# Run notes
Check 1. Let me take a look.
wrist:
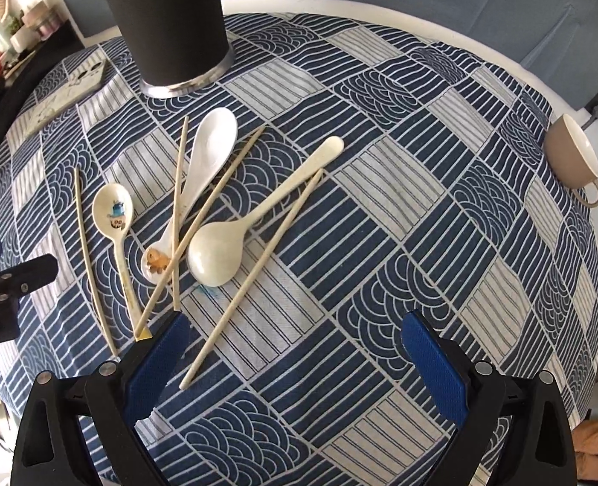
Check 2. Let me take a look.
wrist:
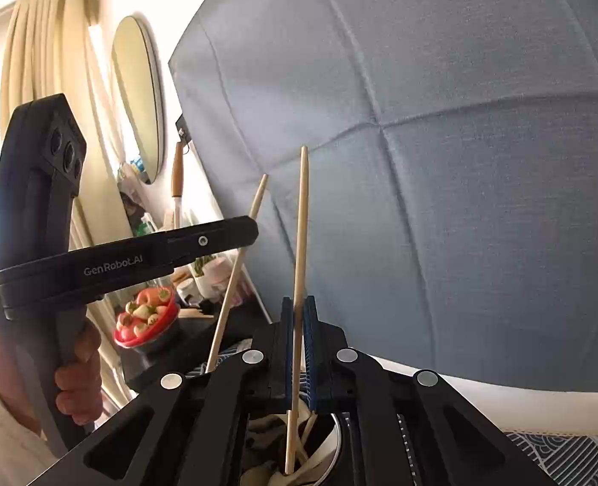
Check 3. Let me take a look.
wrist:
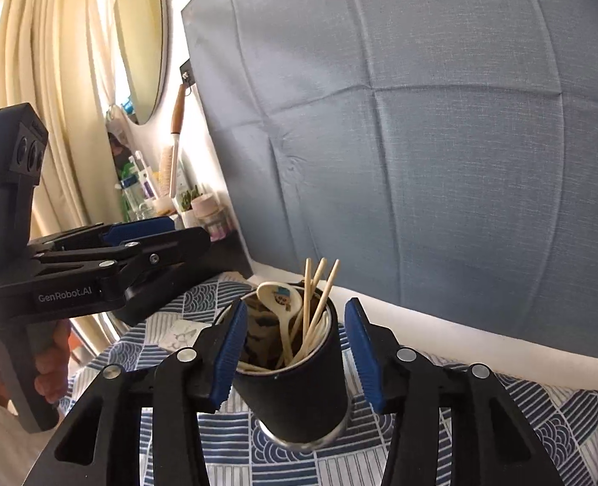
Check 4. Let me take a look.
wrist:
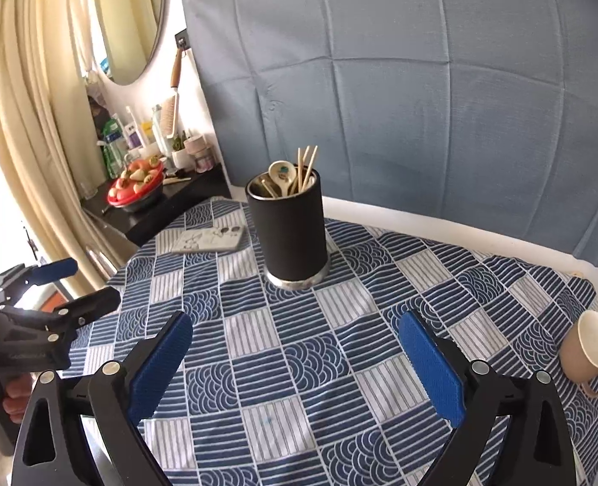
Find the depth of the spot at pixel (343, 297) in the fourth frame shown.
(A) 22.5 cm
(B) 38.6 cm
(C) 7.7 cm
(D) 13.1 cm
(B)
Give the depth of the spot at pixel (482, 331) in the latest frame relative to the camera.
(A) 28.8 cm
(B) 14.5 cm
(A)
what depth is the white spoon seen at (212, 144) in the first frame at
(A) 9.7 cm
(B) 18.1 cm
(B)
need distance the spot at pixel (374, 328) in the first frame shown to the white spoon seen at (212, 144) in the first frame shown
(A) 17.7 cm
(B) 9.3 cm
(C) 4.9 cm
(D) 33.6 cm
(A)
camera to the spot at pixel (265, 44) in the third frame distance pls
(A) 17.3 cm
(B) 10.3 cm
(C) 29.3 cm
(C)
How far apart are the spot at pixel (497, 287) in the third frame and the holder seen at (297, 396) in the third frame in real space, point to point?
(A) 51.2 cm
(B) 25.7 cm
(B)
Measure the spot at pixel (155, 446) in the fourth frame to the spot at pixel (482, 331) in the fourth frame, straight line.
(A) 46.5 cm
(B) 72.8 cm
(A)
